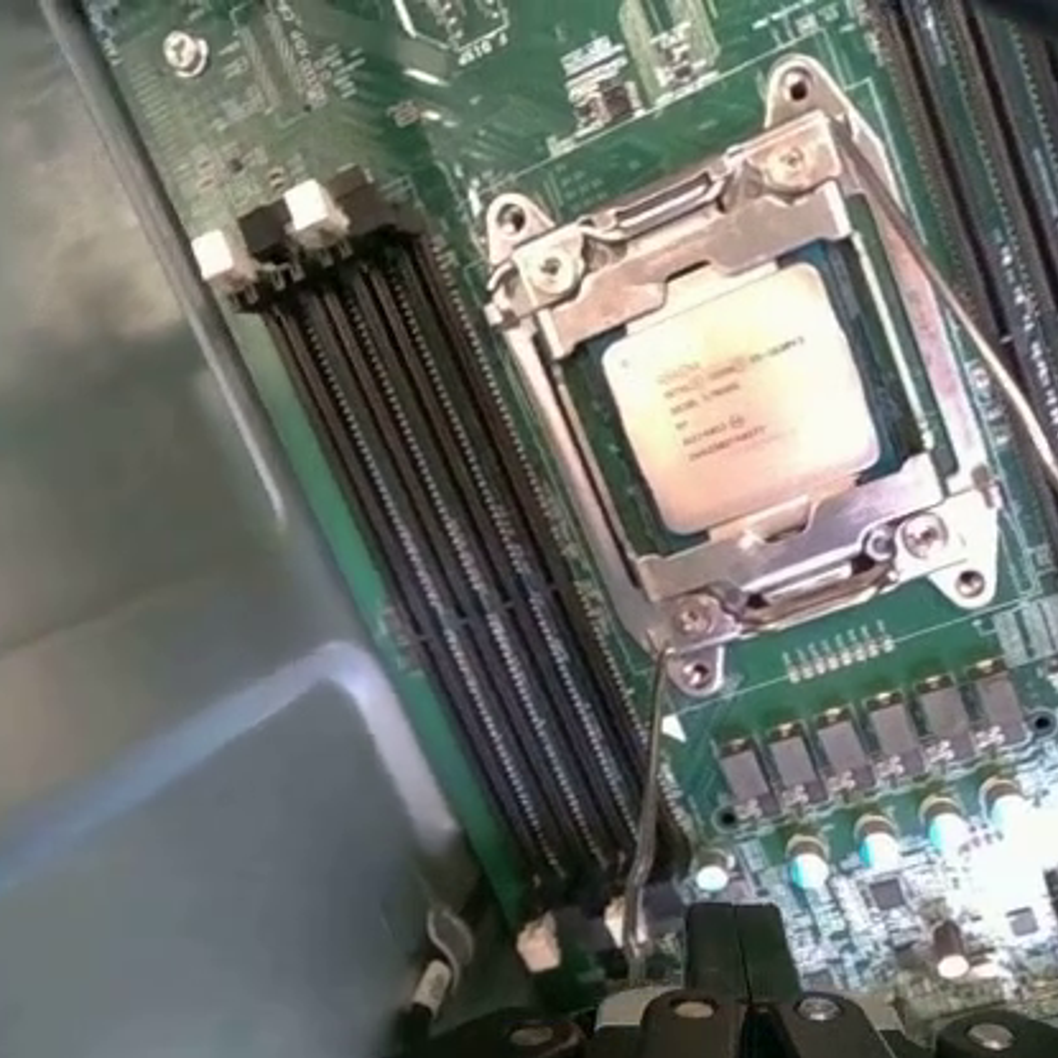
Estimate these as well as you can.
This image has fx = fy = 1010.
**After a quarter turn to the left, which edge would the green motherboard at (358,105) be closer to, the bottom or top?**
bottom

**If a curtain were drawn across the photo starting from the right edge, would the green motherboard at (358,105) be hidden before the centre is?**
no

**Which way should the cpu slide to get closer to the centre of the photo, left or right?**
left

